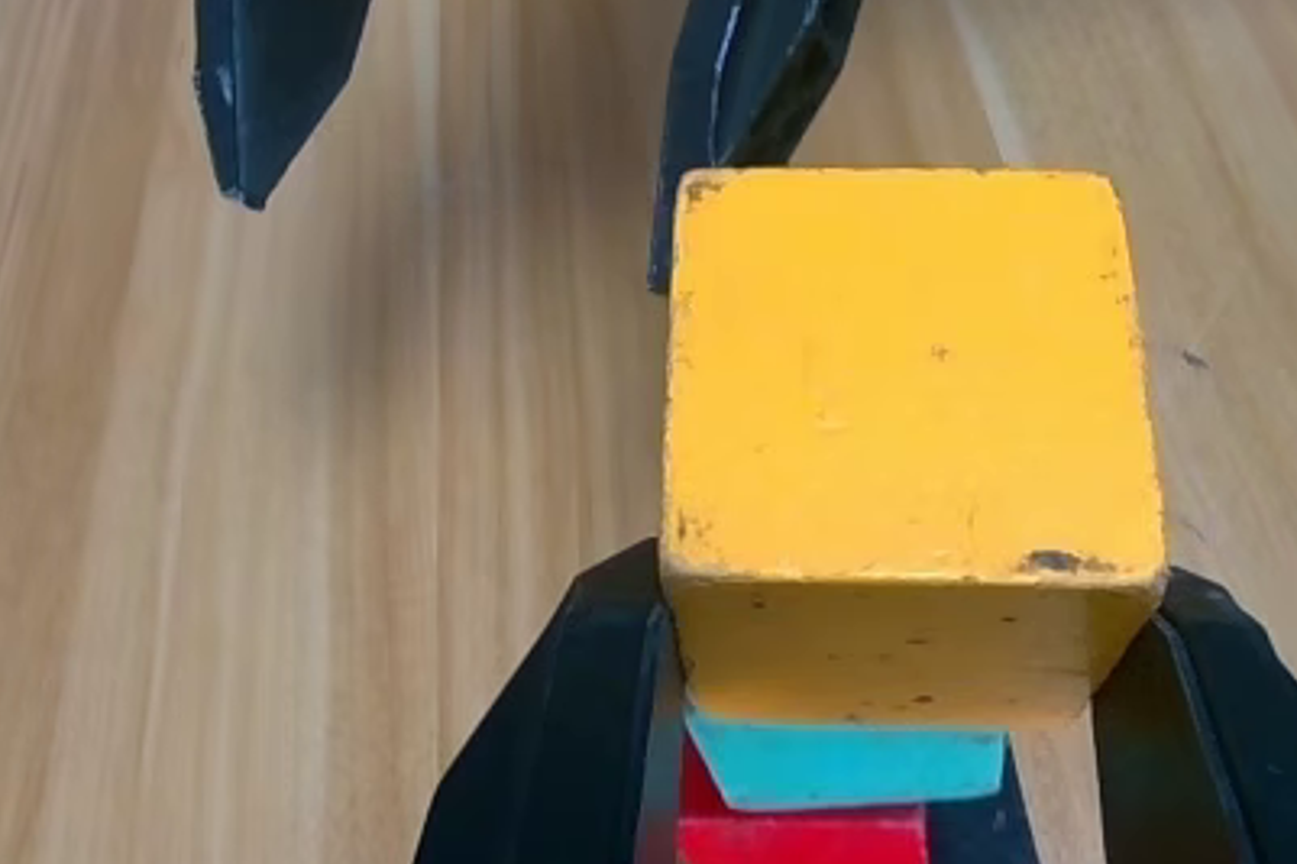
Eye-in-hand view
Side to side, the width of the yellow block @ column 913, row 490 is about 3.7 centimetres.
